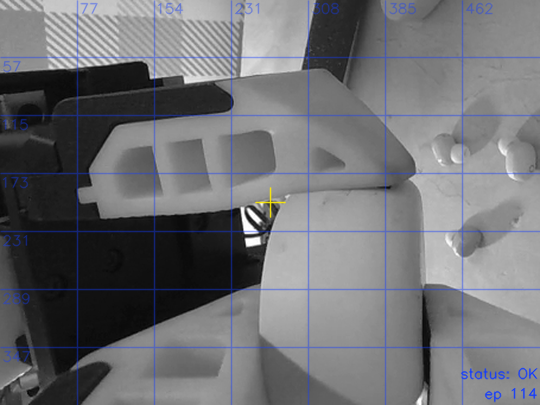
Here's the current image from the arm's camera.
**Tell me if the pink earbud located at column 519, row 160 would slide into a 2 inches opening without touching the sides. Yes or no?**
Yes

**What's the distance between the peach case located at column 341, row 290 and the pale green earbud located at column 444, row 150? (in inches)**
9.3 inches

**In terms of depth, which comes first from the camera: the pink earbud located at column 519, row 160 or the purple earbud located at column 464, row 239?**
The pink earbud

